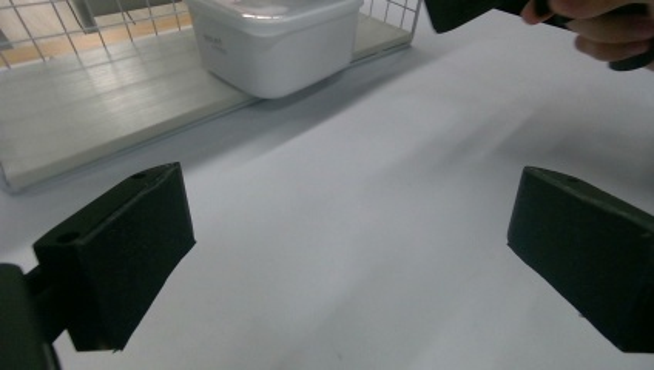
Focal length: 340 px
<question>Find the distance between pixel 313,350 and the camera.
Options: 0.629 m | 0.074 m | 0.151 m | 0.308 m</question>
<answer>0.151 m</answer>
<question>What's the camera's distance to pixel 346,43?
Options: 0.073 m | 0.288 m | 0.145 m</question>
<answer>0.288 m</answer>
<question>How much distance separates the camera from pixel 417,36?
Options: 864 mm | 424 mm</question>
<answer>424 mm</answer>
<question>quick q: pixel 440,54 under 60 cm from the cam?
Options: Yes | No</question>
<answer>Yes</answer>
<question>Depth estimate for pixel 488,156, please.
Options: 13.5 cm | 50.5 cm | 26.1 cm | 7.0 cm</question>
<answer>26.1 cm</answer>
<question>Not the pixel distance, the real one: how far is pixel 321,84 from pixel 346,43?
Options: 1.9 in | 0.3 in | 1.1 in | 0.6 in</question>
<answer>1.9 in</answer>
